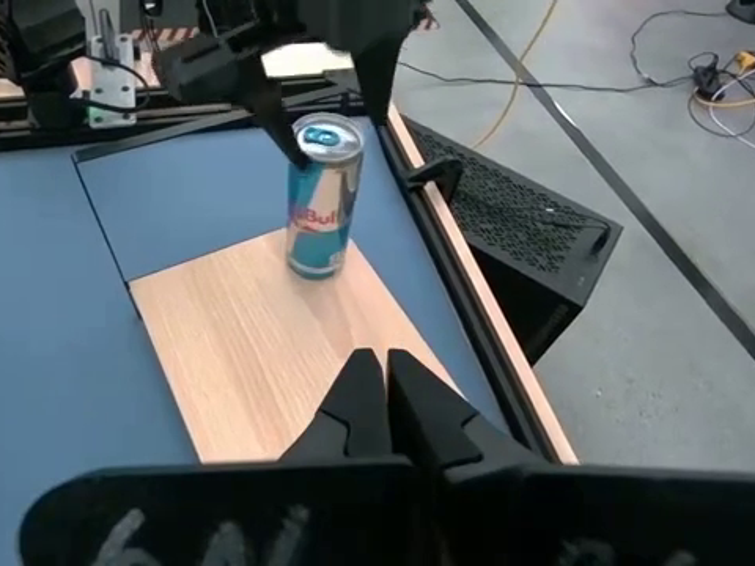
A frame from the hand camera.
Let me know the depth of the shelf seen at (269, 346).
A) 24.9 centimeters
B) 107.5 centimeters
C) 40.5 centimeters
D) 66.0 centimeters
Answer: C
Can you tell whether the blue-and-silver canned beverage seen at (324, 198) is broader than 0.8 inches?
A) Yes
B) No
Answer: A
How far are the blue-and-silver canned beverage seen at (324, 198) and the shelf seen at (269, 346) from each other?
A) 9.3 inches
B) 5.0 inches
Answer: B
